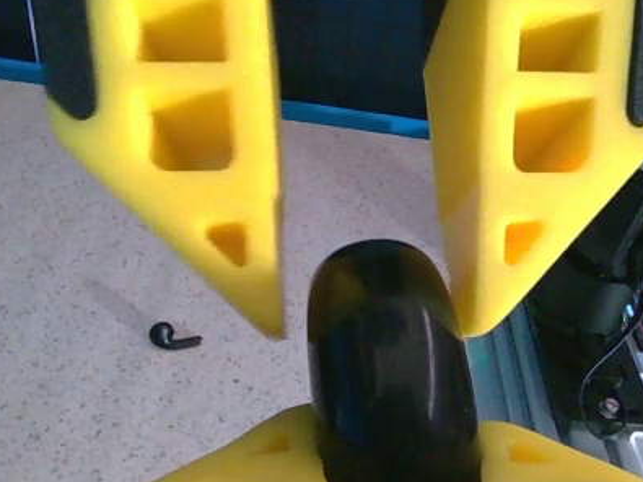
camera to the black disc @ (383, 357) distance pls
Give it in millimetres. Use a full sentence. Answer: From the viewpoint of this photo, the black disc @ (383, 357) is 71 mm away.
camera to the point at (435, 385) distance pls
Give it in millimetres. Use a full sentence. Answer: From the viewpoint of this photo, the point at (435, 385) is 70 mm away.
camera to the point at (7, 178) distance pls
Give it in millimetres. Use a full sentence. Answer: From the viewpoint of this photo, the point at (7, 178) is 541 mm away.
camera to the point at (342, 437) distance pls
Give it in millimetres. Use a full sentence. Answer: From the viewpoint of this photo, the point at (342, 437) is 71 mm away.
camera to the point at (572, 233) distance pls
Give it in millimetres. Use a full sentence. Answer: From the viewpoint of this photo, the point at (572, 233) is 82 mm away.
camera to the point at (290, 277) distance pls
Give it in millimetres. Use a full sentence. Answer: From the viewpoint of this photo, the point at (290, 277) is 480 mm away.
